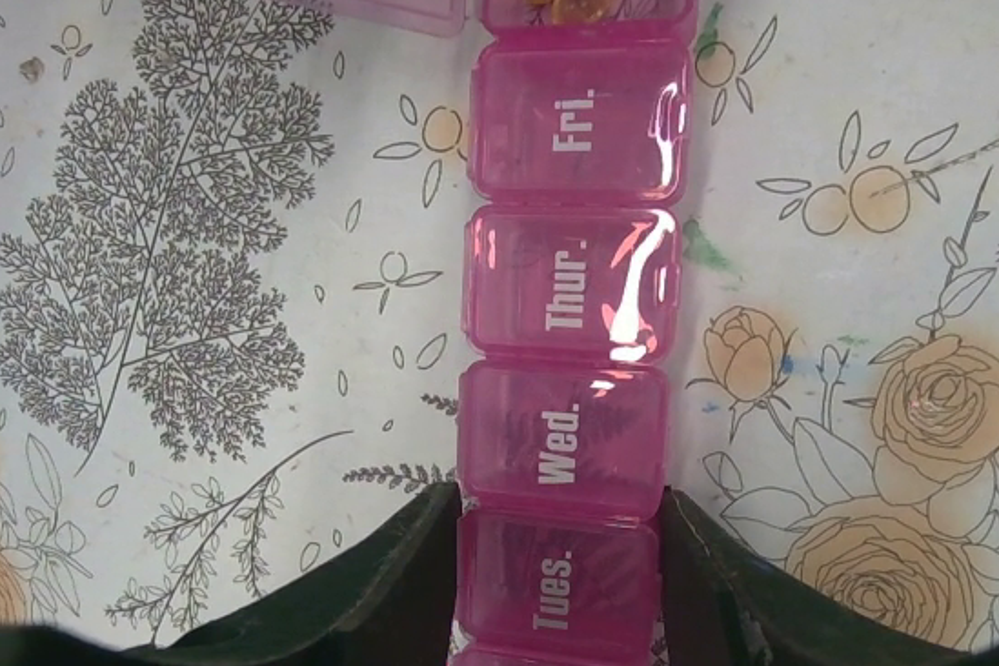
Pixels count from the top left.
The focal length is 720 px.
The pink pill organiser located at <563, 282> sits 12.8cm from the camera.
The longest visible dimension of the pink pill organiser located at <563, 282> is 3.9cm.
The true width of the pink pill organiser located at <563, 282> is 2.7cm.
